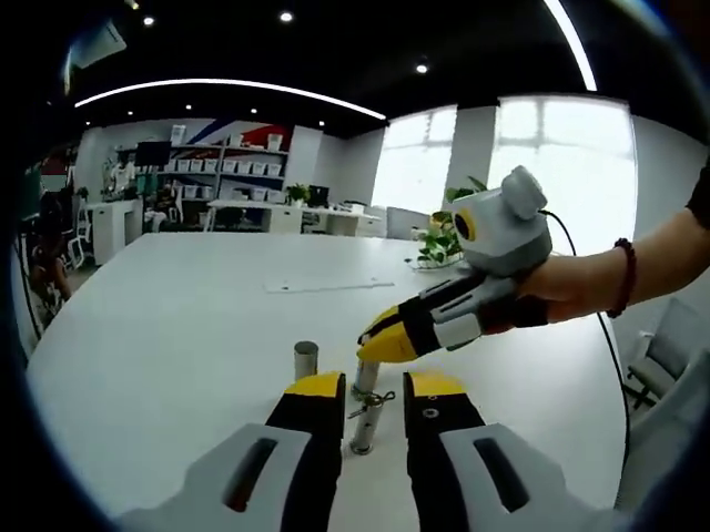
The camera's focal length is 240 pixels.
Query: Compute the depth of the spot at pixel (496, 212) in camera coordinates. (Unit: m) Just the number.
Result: 0.148
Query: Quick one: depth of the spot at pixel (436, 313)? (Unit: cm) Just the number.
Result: 16.9
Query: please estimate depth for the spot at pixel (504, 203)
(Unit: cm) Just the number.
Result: 14.7
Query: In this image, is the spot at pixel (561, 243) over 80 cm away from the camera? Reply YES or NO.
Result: YES.
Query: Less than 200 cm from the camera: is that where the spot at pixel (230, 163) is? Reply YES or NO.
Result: NO.
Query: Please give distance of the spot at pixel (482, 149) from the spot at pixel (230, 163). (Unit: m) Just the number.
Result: 4.701
